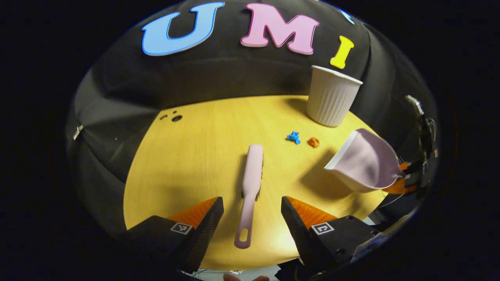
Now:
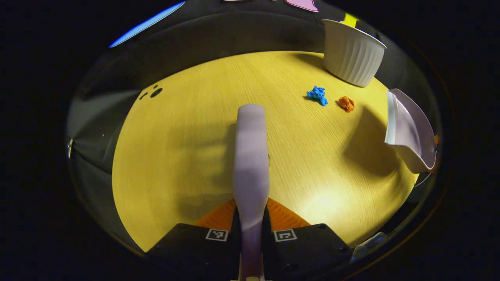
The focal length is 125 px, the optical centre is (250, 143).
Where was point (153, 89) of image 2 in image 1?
[173, 114]
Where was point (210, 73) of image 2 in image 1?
[222, 111]
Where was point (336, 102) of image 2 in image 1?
[307, 141]
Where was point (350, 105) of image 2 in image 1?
[316, 143]
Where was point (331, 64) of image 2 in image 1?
[311, 109]
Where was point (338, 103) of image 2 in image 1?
[308, 142]
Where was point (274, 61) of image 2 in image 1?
[268, 106]
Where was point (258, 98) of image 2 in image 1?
[254, 135]
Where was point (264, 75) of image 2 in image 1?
[259, 119]
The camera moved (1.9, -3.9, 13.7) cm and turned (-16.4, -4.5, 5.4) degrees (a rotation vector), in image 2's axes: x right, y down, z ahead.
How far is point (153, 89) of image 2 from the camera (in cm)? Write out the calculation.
Same point in image 1: (173, 114)
Lens distortion: too large to triangulate
Estimated depth ≈ 30.3 cm
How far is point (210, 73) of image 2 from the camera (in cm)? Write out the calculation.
Same point in image 1: (222, 111)
Lens distortion: too large to triangulate
Estimated depth ≈ 28.5 cm
